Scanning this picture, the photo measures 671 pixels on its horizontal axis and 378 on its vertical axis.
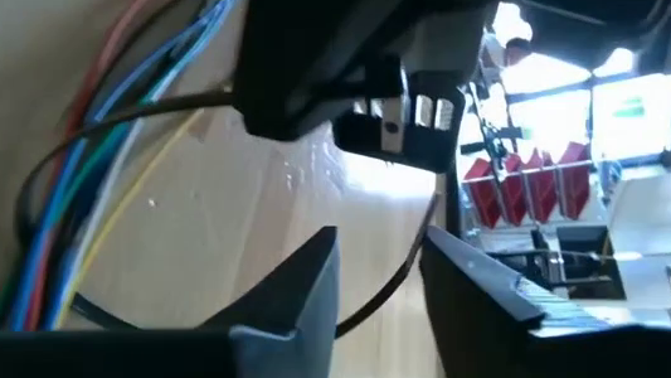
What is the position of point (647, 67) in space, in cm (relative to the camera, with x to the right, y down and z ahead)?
(245.9, -95.8, 307.6)

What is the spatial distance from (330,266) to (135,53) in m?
0.130

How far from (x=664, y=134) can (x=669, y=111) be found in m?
0.189

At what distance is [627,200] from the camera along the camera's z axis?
136.77 inches

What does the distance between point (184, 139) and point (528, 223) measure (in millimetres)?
3670

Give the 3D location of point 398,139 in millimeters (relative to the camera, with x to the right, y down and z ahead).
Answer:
(27, -21, 173)

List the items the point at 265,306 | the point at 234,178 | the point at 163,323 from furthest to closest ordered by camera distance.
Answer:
the point at 234,178
the point at 163,323
the point at 265,306

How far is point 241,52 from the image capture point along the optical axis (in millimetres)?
76

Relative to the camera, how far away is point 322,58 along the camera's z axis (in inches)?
2.87

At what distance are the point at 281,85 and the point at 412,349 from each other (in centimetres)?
37.8

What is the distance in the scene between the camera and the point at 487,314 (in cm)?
6.7

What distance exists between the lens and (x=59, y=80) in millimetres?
132

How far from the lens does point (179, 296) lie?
16.3 cm

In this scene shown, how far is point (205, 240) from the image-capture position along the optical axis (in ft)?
0.590

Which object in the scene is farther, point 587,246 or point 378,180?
point 587,246

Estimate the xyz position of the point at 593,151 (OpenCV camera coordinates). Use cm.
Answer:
(219.9, -31.8, 337.5)

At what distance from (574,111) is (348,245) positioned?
3569mm

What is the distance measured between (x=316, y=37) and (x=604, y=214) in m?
3.956

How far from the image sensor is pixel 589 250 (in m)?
3.059

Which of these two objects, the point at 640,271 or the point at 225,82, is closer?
the point at 225,82

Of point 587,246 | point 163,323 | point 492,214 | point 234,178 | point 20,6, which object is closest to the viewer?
point 20,6

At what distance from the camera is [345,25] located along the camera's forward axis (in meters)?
0.075
